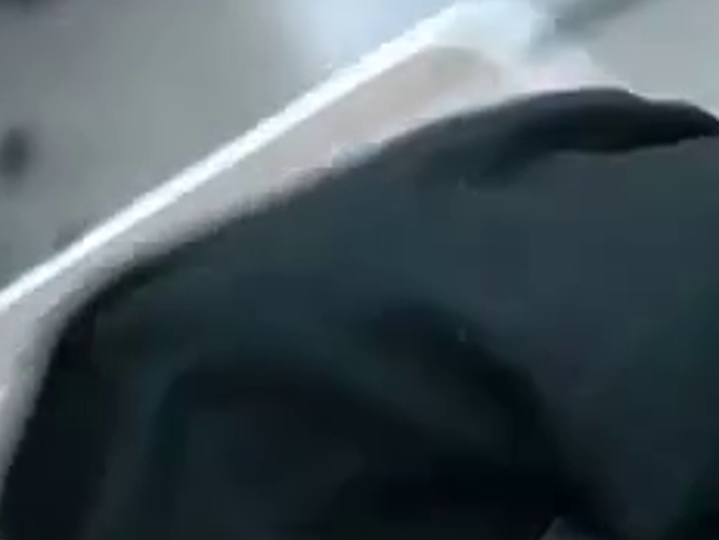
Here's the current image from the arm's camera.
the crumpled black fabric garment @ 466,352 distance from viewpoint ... 11.6 centimeters
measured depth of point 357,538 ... 12.2 centimeters
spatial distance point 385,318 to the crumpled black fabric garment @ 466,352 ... 1.2 centimeters
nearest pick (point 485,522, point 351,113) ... point 485,522
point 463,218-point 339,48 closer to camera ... point 463,218
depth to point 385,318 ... 12.4 centimeters
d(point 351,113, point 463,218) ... 21.3 centimeters
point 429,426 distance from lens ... 11.6 centimeters
